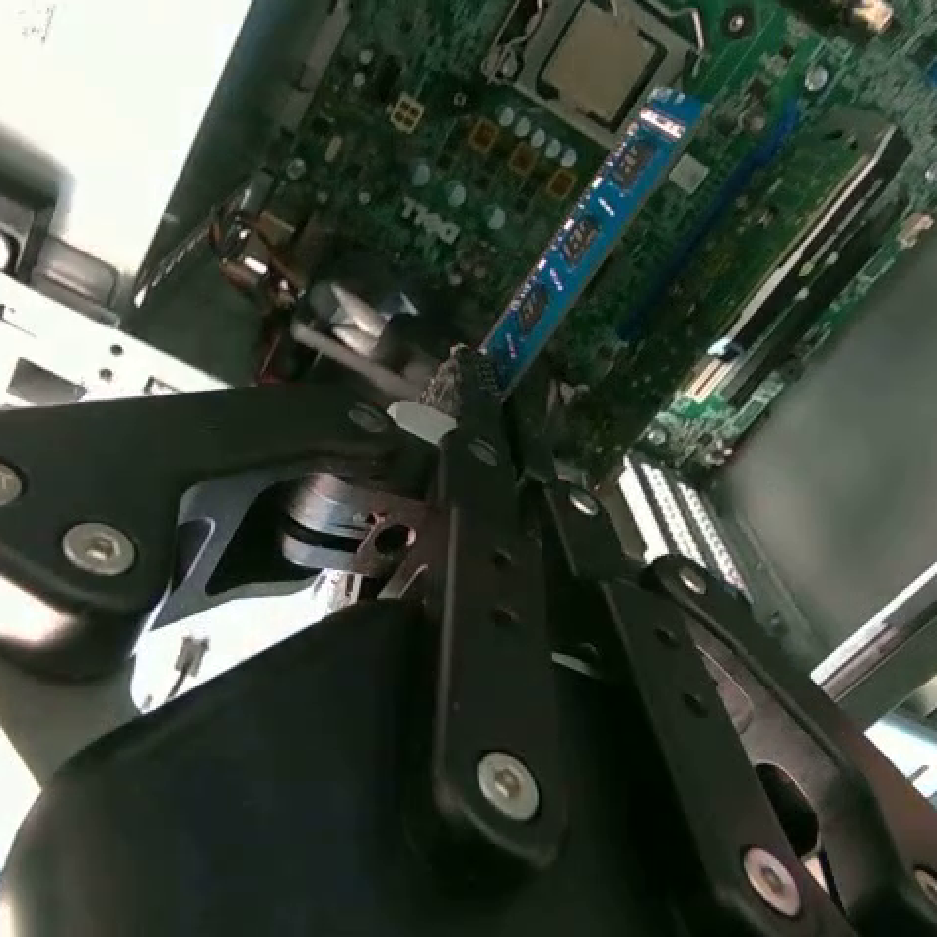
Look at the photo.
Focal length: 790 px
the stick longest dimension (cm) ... 6.3
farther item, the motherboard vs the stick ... motherboard
